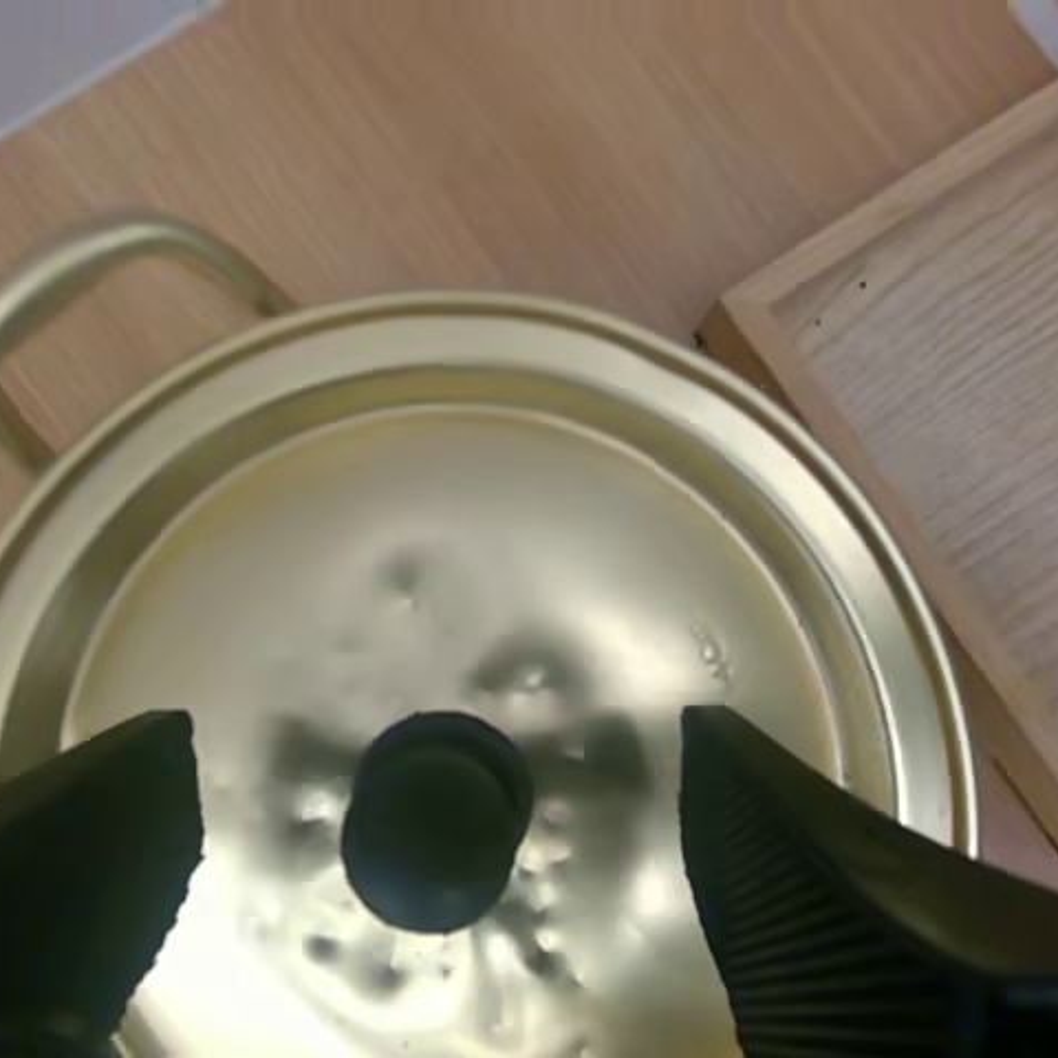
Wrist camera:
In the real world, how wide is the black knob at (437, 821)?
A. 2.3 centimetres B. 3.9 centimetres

A

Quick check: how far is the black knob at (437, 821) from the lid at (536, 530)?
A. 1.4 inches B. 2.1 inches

B

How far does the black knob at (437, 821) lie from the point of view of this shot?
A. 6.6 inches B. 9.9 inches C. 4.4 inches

C

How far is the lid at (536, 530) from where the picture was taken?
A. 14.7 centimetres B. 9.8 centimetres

A

